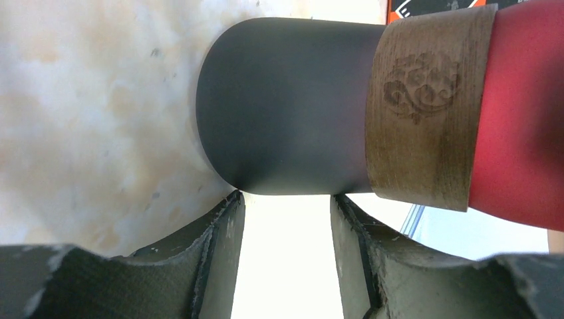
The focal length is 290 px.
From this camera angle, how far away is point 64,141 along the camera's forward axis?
89mm

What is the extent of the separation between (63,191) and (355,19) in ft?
0.82

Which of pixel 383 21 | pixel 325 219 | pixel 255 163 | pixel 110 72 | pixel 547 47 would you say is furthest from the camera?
pixel 383 21

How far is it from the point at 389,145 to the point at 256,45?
64mm

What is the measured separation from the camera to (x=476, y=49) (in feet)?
0.25

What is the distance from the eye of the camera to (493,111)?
0.246 ft

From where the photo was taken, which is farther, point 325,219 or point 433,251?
point 325,219

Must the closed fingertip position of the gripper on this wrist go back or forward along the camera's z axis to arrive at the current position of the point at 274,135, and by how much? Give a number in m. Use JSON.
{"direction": "back", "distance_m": 0.040}

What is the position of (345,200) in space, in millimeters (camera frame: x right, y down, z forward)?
(25, 18, 125)

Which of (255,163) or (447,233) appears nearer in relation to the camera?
(255,163)

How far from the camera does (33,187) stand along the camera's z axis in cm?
8.4

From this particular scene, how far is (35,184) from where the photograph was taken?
0.08 m

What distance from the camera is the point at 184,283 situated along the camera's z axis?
0.199 feet

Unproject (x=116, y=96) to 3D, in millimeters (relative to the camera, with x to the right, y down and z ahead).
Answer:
(-60, -22, 100)

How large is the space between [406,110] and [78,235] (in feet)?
0.37

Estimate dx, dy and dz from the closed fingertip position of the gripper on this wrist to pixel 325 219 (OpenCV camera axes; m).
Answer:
(0.034, 0.033, 0.100)

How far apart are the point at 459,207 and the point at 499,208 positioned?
0.01 meters

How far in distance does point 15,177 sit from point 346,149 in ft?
0.33

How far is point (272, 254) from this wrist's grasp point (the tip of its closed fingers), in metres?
0.06

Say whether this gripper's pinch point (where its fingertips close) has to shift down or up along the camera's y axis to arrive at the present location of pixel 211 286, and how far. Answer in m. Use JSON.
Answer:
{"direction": "down", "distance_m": 0.017}

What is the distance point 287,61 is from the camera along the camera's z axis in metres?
0.11

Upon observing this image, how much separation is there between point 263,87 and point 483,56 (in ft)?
0.23

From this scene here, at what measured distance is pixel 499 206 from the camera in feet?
0.28

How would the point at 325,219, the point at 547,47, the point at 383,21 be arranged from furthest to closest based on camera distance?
the point at 383,21
the point at 325,219
the point at 547,47

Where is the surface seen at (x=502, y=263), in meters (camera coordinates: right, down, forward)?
(0.026, 0.013, 0.035)

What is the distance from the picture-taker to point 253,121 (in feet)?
0.36

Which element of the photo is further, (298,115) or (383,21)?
(383,21)
